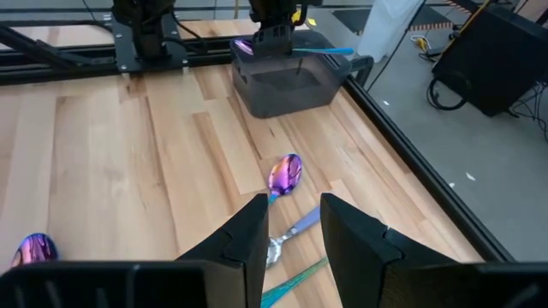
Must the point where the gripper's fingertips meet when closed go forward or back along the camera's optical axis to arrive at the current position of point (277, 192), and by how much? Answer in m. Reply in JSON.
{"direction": "forward", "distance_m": 0.288}

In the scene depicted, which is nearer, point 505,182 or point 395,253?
point 395,253

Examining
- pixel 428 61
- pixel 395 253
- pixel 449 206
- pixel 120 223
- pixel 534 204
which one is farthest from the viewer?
pixel 428 61

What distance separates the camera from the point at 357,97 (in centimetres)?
56.5

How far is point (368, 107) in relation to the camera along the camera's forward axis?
1.779ft

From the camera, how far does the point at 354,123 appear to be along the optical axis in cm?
52.7

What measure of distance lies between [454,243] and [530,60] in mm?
2039

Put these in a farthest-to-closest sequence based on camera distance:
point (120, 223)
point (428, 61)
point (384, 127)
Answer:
point (428, 61) → point (384, 127) → point (120, 223)

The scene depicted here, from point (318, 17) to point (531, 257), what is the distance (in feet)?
8.001

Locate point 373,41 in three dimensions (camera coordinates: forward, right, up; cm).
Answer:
(221.4, 81.5, 91.8)

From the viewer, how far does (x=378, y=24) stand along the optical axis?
2.106 meters

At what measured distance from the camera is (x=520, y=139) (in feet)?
6.463

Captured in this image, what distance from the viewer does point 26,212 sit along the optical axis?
0.330 m

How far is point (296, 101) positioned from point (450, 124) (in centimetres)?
190.3

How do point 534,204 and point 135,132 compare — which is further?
point 534,204

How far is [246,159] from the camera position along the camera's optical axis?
17.06 inches

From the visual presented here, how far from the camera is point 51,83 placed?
469 millimetres

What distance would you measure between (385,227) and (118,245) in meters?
0.337

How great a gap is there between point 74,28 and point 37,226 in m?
0.452

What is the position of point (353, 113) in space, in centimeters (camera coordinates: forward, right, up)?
(54.6, 15.9, 8.3)

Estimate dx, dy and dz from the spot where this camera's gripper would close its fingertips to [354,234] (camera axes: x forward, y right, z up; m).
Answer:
(-0.034, 0.012, -0.003)

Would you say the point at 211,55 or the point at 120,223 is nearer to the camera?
the point at 120,223

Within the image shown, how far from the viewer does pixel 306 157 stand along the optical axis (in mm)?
455

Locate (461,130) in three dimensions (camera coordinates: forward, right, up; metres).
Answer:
(1.925, 1.324, 0.177)

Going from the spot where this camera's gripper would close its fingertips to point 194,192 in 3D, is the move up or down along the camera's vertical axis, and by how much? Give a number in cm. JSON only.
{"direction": "down", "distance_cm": 3.3}

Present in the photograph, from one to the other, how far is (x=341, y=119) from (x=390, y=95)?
5.773ft

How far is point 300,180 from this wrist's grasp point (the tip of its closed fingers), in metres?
0.319
